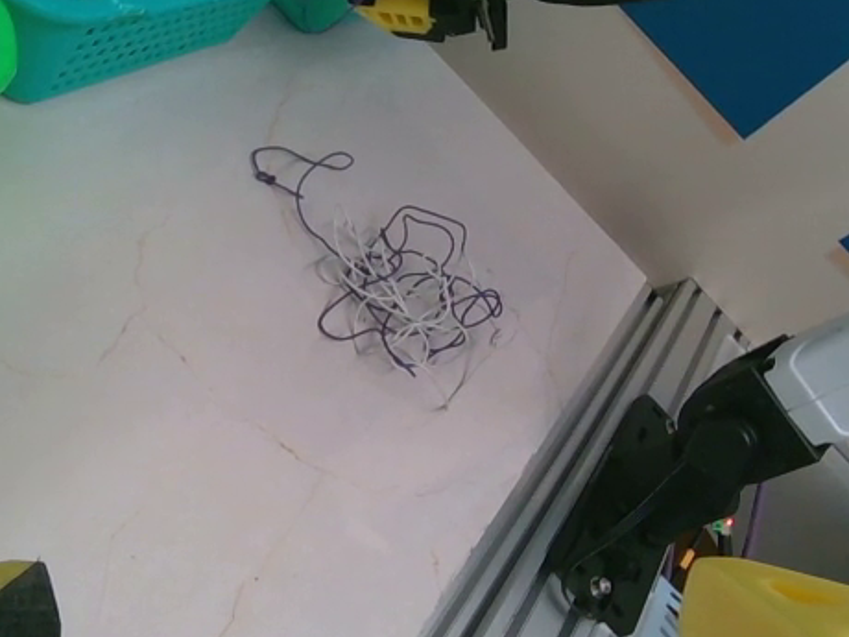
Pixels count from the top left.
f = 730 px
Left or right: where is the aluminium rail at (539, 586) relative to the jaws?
Right
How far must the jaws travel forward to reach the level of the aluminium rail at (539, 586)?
About 10.2 in
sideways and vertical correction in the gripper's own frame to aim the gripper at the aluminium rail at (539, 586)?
Right: 4.3 in; down: 10.3 in
